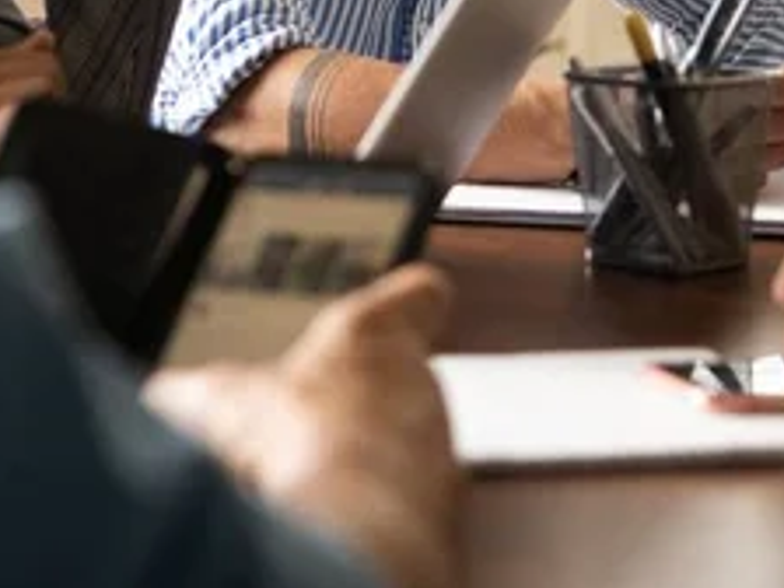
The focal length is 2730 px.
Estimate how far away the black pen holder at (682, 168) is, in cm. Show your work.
Edge pixels: (634, 66), (634, 272)
Physical size parallel to the image plane: about 11.8 cm
Size in pixels = 272 - 66 = 206 px
Depth = focal length * physical size / size in pixels = 2730 * 11.8 / 206 = 156.4 cm
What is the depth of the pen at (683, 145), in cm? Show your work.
Edge pixels: (638, 13), (728, 254)
Physical size parallel to the image plane: about 14.7 cm
Size in pixels = sqrt((728 - 638)^2 + (254 - 13)^2) = 257 px
Depth = focal length * physical size / size in pixels = 2730 * 14.7 / 257 = 156.2 cm
